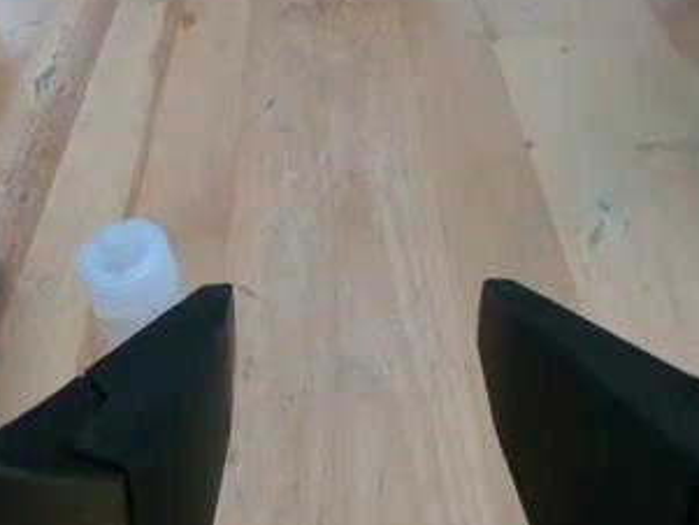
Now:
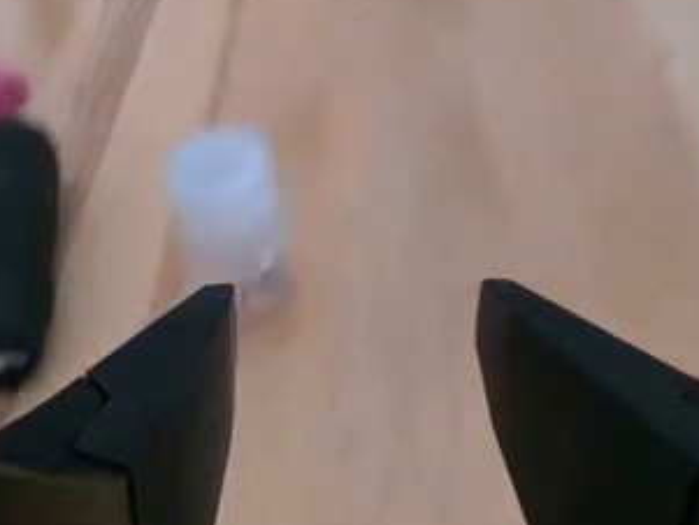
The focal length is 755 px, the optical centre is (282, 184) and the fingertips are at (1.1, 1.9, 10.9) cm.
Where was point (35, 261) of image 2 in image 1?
out of view
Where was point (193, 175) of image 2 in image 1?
[107, 259]
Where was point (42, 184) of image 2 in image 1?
out of view
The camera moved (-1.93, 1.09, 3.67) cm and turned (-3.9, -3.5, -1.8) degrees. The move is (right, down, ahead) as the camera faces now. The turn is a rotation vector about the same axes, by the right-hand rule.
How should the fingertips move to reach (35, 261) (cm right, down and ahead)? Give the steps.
Same point in image 1: out of view, so can't triangulate
Depth by eye ≈ 25.3 cm
Right of the camera = (x − centre x) × depth ÷ focal length = (35 − 282) × 25.3 ÷ 755 = -8.3 cm
Down from the camera = (y − centre y) × depth ÷ focal length = (261 − 184) × 25.3 ÷ 755 = 2.6 cm
From the fingertips = (right, down, depth) − fingertips = (-8.3, 2.6, 25.3) − (1.1, 1.9, 10.9) = (-9.4, 0.7, 14.4) cm
Would the fingertips close on that exact spot? no
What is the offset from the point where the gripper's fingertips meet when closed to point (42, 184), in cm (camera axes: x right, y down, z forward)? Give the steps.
Same point in image 1: out of view, so can't triangulate
Depth by eye ≈ 27.8 cm
Right of the camera = (x − centre x) × depth ÷ focal length = (42 − 282) × 27.8 ÷ 755 = -8.8 cm
Down from the camera = (y − centre y) × depth ÷ focal length = (184 − 184) × 27.8 ÷ 755 = 0.0 cm
From the fingertips = (right, down, depth) − fingertips = (-8.8, 0.0, 27.8) − (1.1, 1.9, 10.9) = (-9.9, -1.9, 16.9) cm
Would the fingertips close on that exact spot? no
